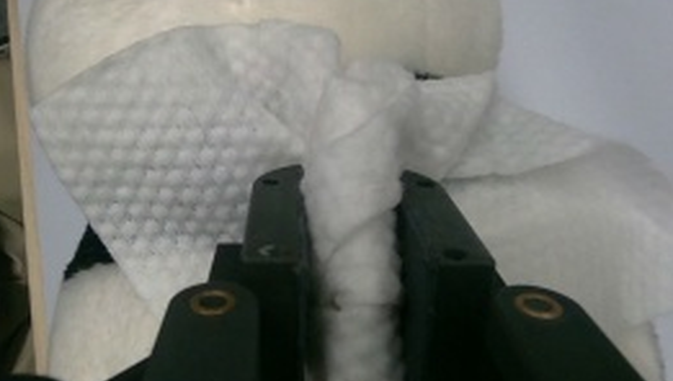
Q: how far away is the bunched white wipe seen at x=166, y=160 from the camera in this shot
[metres] A rough figure will do.
A: The distance from the camera to the bunched white wipe seen at x=166, y=160 comes out to 0.11 metres.
Q: how far away is the point at x=287, y=297 from the camera in this shot
[metres] A rough figure will do.
A: The distance from the camera to the point at x=287, y=297 comes out to 0.07 metres.
Q: how far away is the point at x=351, y=253 from the camera in this shot
[metres] A rough figure will do.
A: The distance from the camera to the point at x=351, y=253 comes out to 0.09 metres.
Q: how far away is the point at x=447, y=173 from the camera in this shot
[metres] A rough figure will do.
A: The distance from the camera to the point at x=447, y=173 comes out to 0.13 metres.
Q: how far away is the point at x=573, y=263 from the camera in this shot
[metres] A rough figure will do.
A: The distance from the camera to the point at x=573, y=263 comes out to 0.12 metres.
